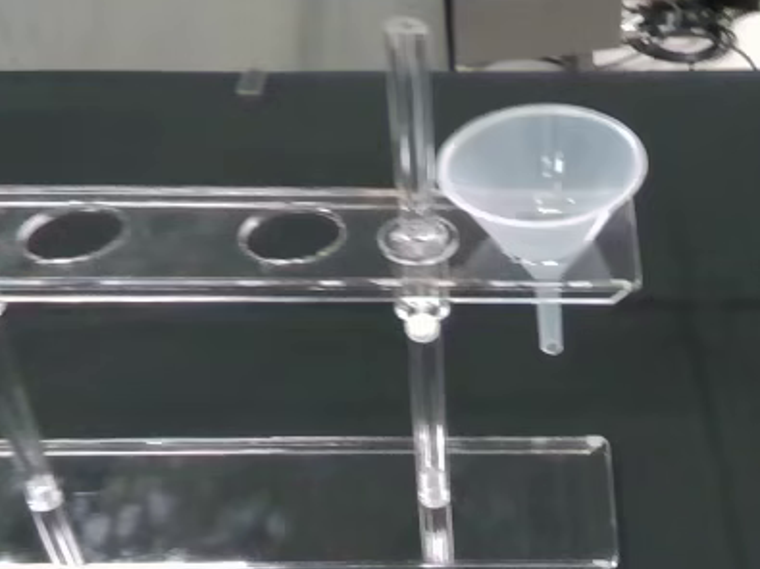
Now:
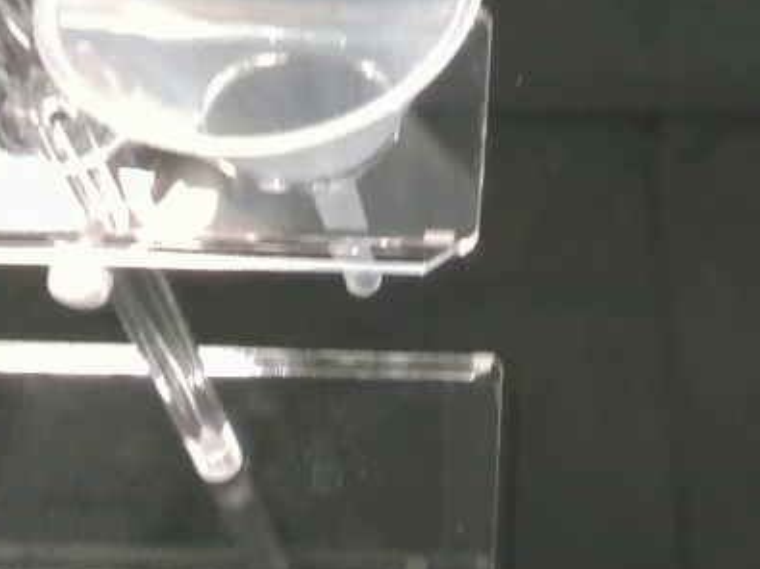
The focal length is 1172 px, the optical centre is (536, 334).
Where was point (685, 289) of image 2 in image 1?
[723, 401]
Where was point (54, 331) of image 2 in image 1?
[315, 430]
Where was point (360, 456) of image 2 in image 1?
[521, 496]
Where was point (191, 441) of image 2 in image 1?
[424, 476]
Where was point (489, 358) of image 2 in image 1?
[599, 439]
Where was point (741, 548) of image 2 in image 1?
out of view
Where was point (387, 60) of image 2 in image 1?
[588, 204]
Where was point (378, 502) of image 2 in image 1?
[536, 521]
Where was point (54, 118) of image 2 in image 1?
[422, 237]
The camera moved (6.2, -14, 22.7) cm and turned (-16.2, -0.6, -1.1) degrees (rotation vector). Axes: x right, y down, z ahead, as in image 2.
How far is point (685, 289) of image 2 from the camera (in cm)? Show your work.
Same point in image 1: (723, 401)
Lens distortion: small
Without the rotation = (723, 401) rotated by (16.2, 0.6, 1.1) degrees = (742, 69)
Shift in y = 69 − 289 = -220 px
Pixels from centre = 69 − 334 = -265 px
Depth = (focal length × move down − pixels from centre × move ahead) ÷ shift = (1172 × (-14) − (-265) × 22.7) ÷ (-220) = (-16408 − (-6015.5)) ÷ (-220) = -10392.5 ÷ (-220) = 47.2 cm
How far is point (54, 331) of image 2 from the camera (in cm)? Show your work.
Same point in image 1: (315, 430)
Lens distortion: small
Without the rotation = (315, 430) rotated by (16.2, 0.6, 1.1) degrees = (325, 91)
Shift in x = 325 − 54 = 271 px
Pixels from centre = 325 − 536 = -211 px
Depth = (focal length × move right − pixels from centre × move ahead) ÷ shift = (1172 × 6.2 − (-211) × 22.7) ÷ 271 = (7266.4 − (-4789.7)) ÷ 271 = 12056.1 ÷ 271 = 44.5 cm
